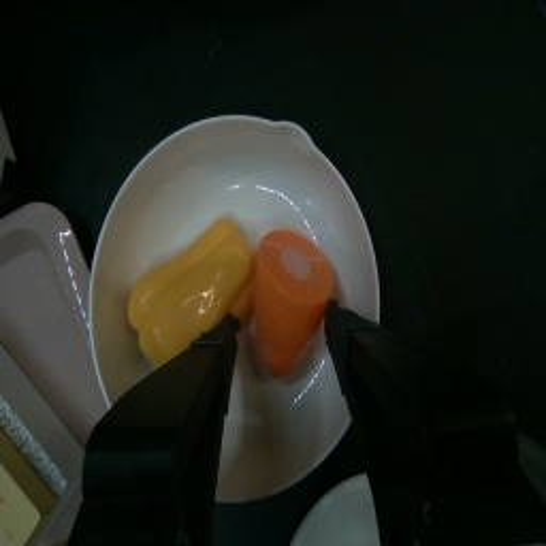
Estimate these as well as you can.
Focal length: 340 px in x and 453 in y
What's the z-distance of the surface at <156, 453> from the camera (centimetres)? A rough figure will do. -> about 7 centimetres
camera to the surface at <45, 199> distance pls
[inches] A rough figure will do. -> about 6 inches
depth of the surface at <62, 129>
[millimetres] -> about 166 millimetres
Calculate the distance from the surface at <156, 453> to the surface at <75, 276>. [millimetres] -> about 117 millimetres
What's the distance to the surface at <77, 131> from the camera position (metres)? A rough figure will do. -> about 0.17 metres
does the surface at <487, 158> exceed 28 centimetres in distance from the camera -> nope
